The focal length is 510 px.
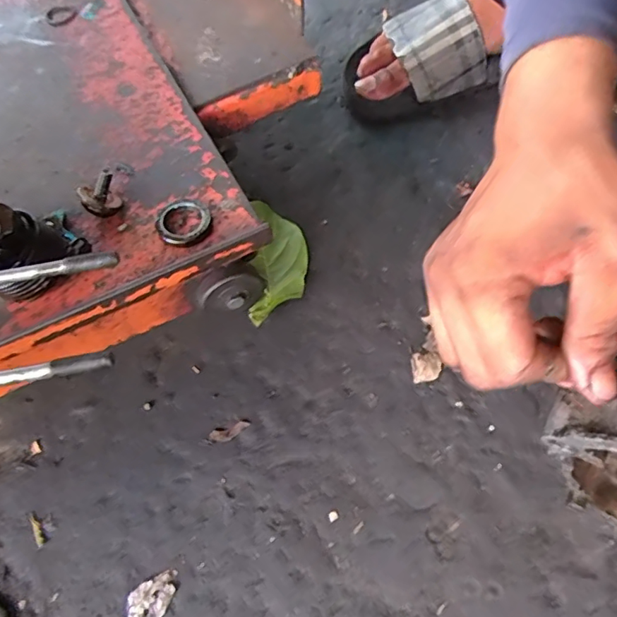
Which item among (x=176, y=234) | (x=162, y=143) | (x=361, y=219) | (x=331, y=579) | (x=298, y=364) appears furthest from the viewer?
(x=361, y=219)

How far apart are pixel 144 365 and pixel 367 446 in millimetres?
184

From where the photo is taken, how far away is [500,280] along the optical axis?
0.678 feet

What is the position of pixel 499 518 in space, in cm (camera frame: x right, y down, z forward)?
(12.4, 13.7, 33.5)

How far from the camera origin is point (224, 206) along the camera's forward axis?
263 millimetres

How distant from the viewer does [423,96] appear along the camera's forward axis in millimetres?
502

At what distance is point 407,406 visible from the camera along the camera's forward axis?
1.237 feet

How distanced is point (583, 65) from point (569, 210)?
0.247ft

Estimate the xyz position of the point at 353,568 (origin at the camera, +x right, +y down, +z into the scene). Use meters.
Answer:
(0.028, 0.165, 0.326)

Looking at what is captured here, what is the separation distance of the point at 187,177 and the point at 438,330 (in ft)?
0.504

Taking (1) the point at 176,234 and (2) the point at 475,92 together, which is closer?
(1) the point at 176,234

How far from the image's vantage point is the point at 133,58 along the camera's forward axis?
1.070 feet

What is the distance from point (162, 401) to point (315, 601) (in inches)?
6.92

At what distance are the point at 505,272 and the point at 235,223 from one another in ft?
0.426

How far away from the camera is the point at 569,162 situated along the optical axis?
21.1cm

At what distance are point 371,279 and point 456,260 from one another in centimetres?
21.3

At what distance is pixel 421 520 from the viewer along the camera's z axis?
0.337 metres

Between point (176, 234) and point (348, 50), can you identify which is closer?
point (176, 234)

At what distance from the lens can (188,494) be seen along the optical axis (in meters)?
0.359

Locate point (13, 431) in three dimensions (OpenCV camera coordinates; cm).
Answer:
(-22.2, 9.3, 38.6)

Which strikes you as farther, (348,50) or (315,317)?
(348,50)

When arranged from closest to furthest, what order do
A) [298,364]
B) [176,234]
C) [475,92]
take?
[176,234] < [298,364] < [475,92]

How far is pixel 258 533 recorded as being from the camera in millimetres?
342
